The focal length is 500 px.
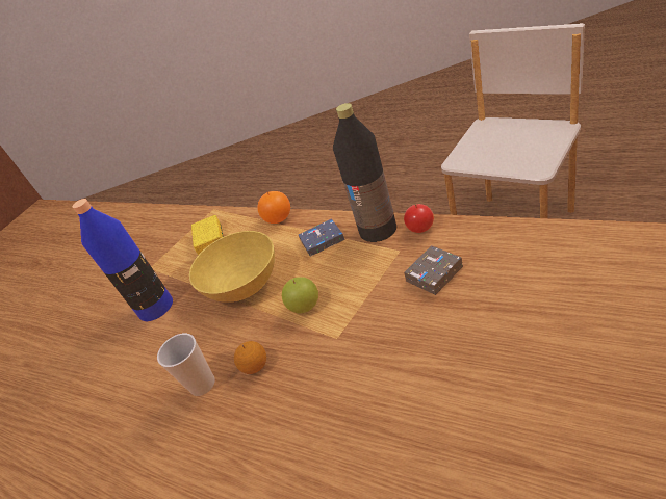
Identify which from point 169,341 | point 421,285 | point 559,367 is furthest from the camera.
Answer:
point 421,285

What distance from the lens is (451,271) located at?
98.1 centimetres

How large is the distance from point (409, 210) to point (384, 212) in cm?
5.4

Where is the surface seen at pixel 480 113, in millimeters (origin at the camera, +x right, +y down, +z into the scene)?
(653, -604, 2265)

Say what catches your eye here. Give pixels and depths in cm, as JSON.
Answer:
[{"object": "sponge", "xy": [206, 233], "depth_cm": 128.8}, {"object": "bottle", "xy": [363, 177], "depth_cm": 102.3}, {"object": "box", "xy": [321, 237], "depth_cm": 116.7}]

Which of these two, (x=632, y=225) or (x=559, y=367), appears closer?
(x=559, y=367)

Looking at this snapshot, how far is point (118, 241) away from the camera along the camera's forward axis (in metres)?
1.016

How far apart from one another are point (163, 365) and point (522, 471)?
589 millimetres

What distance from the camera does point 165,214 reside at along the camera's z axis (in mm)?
1489

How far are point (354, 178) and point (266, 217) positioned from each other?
1.036ft

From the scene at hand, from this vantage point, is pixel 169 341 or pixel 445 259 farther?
pixel 445 259

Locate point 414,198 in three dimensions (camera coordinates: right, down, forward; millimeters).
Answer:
(444, -281, 2763)

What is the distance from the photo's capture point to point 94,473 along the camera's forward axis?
2.867ft

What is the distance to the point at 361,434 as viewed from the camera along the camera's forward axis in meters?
0.798

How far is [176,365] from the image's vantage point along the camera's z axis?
0.864 m

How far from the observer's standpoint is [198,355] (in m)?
0.895

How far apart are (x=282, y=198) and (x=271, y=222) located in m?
0.071

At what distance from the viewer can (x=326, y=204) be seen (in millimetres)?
2949
